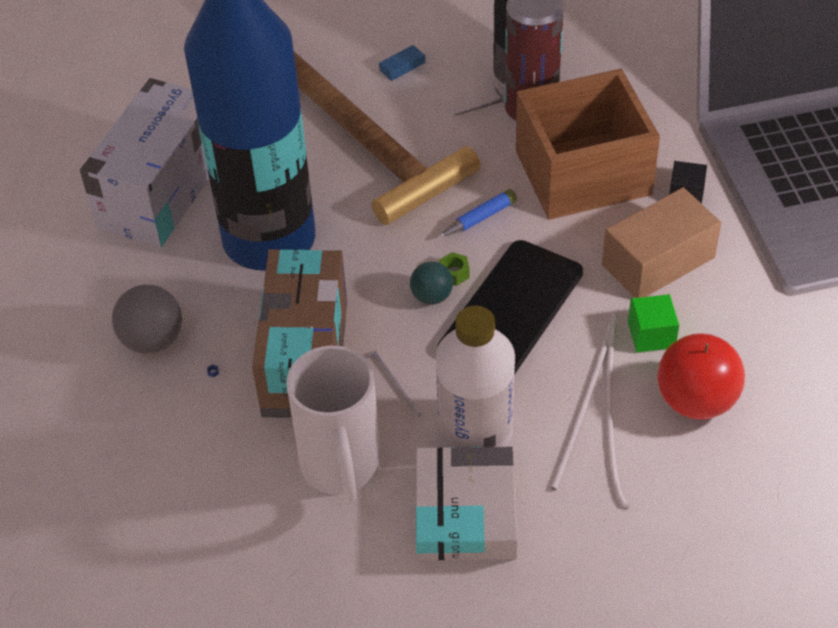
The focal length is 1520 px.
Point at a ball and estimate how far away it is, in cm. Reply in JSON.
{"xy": [147, 318], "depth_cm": 128.3}
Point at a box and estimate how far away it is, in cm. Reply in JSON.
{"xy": [661, 243], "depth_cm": 132.4}
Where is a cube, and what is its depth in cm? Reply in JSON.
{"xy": [689, 178], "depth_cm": 139.8}
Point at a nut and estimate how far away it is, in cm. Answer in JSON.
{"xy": [458, 262], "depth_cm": 137.3}
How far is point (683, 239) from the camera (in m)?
1.326
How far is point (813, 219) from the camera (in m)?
1.387
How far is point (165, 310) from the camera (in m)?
1.291
